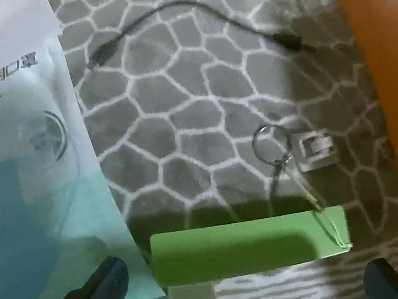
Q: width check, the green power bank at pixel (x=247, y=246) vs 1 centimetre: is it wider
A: yes
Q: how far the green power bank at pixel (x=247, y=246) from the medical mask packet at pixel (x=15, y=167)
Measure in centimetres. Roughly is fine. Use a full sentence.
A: Taking depth into account, the green power bank at pixel (x=247, y=246) and the medical mask packet at pixel (x=15, y=167) are 13 centimetres apart.
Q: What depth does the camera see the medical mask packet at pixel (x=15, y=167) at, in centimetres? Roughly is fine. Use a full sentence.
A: Relative to the camera, the medical mask packet at pixel (x=15, y=167) sits at a depth of 12 centimetres.
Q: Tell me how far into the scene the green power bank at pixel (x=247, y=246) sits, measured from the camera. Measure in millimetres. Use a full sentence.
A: The green power bank at pixel (x=247, y=246) lies at roughly 123 millimetres from the camera.
